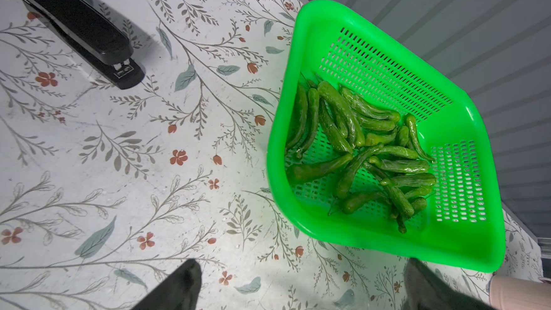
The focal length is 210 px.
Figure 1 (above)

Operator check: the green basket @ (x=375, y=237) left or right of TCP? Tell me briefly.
For the green basket @ (x=375, y=237), it's right.
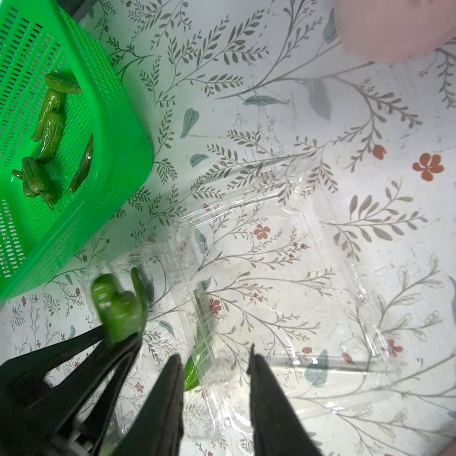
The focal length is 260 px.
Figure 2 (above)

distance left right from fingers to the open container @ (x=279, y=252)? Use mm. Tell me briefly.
Something like 54 millimetres to the right.
